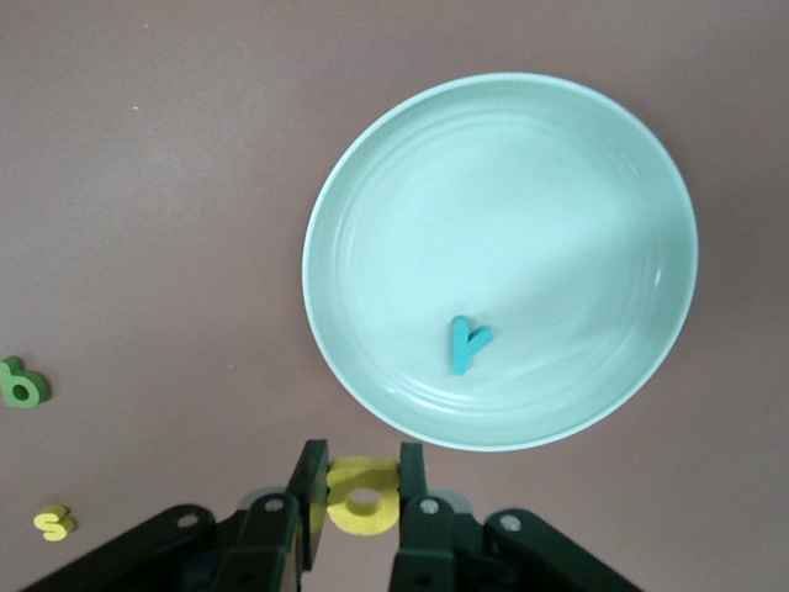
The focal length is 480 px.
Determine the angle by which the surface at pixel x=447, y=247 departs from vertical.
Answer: around 89°
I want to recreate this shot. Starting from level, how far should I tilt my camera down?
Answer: around 71°
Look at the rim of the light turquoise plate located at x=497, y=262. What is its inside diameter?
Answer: around 190 millimetres
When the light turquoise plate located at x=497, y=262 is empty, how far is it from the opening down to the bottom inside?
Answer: around 22 millimetres
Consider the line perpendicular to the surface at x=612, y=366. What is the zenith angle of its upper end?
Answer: around 38°
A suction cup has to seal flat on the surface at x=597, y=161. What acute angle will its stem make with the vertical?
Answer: around 25°
